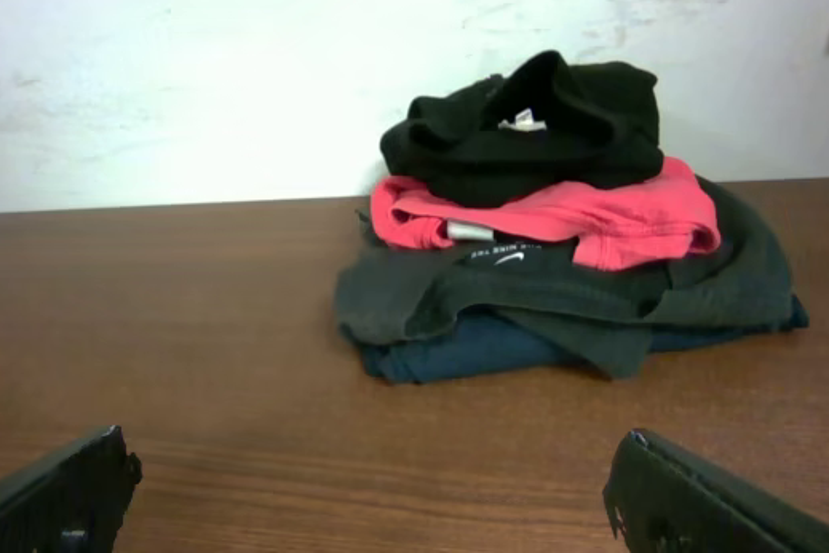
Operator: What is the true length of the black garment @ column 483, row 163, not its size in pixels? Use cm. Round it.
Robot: 21 cm.
